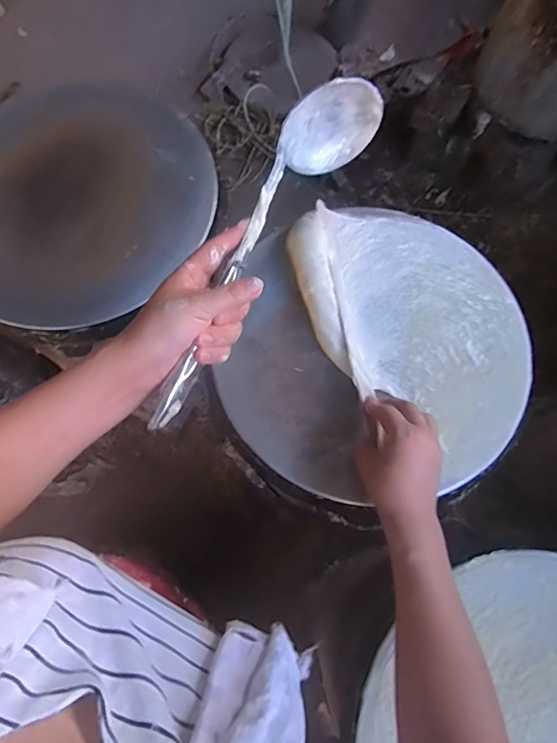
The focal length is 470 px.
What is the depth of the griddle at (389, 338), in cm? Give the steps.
Opposite edges: (213, 369), (533, 369)
Actual size ≈ 36.7 cm
Apparent size = 533 - 213 = 320 px
Distance from the camera = focal length × actual size / apparent size = 470 × 36.7 / 320 = 53.9 cm
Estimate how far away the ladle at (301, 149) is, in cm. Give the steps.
Opposite edges: (382, 96), (147, 427)
Actual size ≈ 33.0 cm
Apparent size = √((382 - 147)² + (427 - 96)²) = 406 px
Distance from the camera = focal length × actual size / apparent size = 470 × 33.0 / 406 = 38.2 cm
